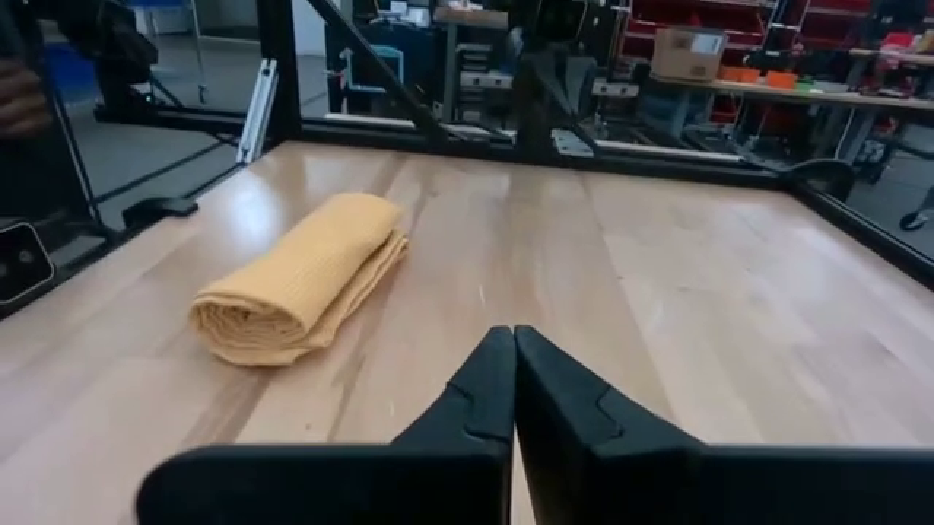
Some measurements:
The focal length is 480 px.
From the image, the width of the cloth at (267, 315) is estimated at 6.8 cm.
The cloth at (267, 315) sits 28.1 cm from the camera.
